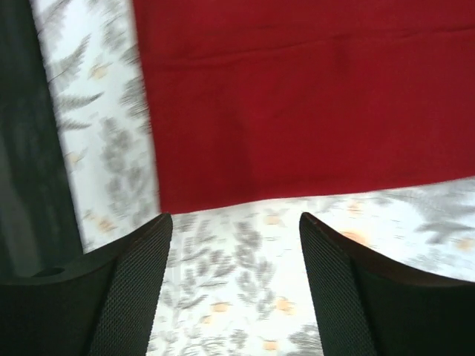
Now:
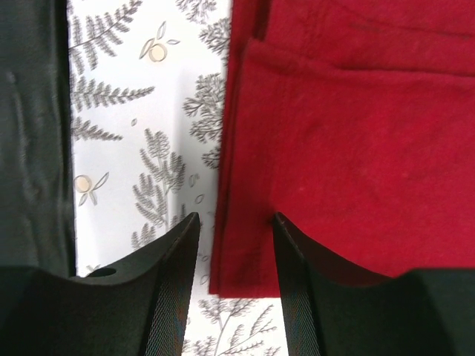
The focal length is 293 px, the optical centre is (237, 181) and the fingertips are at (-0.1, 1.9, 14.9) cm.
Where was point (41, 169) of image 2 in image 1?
[48, 155]
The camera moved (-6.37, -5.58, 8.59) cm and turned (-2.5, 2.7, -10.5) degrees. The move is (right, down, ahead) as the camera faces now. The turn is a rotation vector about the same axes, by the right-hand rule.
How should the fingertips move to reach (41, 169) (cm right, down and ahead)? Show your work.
Match in image 1: (48, 155)
Lens distortion: small
Corrected for the turn = (48, 155) rotated by (2.5, -2.7, 10.5) degrees = (36, 104)
Shift in y = 104 - 169 = -65 px
Pixels from centre = 104 - 181 = -77 px
Depth = (focal length * move down - pixels from centre * move ahead) / shift = (293 * (-5.58) - (-77) * 8.59) / (-65) = (-1634.94 - (-661.43)) / (-65) = -973.51 / (-65) = 15.0 cm
Right of the camera = (x - centre x) * depth / focal length = (41 - 237) * 15.0 / 293 = -10.0 cm
Down from the camera = (y - centre y) * depth / focal length = (169 - 181) * 15.0 / 293 = -0.6 cm
Offset = (right, down, depth) - fingertips = (-10.0, -0.6, 15.0) - (-0.1, 1.9, 14.9) = (-9.9, -2.5, 0.1) cm
Would closing now pinch that exact spot? no
